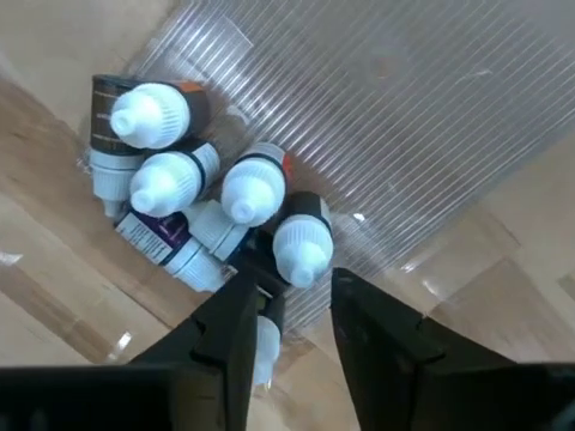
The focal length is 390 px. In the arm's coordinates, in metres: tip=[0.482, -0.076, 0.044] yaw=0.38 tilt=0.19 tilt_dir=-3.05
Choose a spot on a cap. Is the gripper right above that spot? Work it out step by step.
Cap: at (303, 243)
Going straight down, the gripper lands at: (297, 283)
Offset right in the picture ≈ 0.001 m
Offset up in the picture ≈ 0.010 m
Picture right, in the arm's axes = (cos(yaw), sin(yaw)) = (cos(0.38), sin(0.38)) = (0.929, 0.371)
Picture up, in the arm's axes = (-sin(yaw), cos(yaw)) = (-0.371, 0.929)
Move = offset right · picture right + offset up · picture up = 0.001 · (0.929, 0.371) + 0.010 · (-0.371, 0.929) = (-0.003, 0.010) m
New position = tip + move = (0.482, -0.076) + (-0.003, 0.010) = (0.479, -0.066) m
Distance to move = √((-0.003)² + 0.010²) = 0.010 m
Lined up (within 0.02 m)? 0.010 < 0.02, so yes
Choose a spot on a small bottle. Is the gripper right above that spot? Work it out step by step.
Small bottle: at (177, 172)
Going straight down, the gripper lands at: (297, 283)
Offset right in the picture ≈ -0.035 m
Offset up in the picture ≈ 0.029 m
Picture right, in the arm's axes = (cos(yaw), sin(yaw)) = (cos(0.38), sin(0.38)) = (0.929, 0.371)
Picture up, in the arm's axes = (-sin(yaw), cos(yaw)) = (-0.371, 0.929)
Move = offset right · picture right + offset up · picture up = -0.035 · (0.929, 0.371) + 0.029 · (-0.371, 0.929) = (-0.043, 0.014) m
New position = tip + move = (0.482, -0.076) + (-0.043, 0.014) = (0.439, -0.062) m
Distance to move = √((-0.043)² + 0.014²) = 0.045 m
Lined up (within 0.02 m)? 0.045 ≥ 0.02, so no
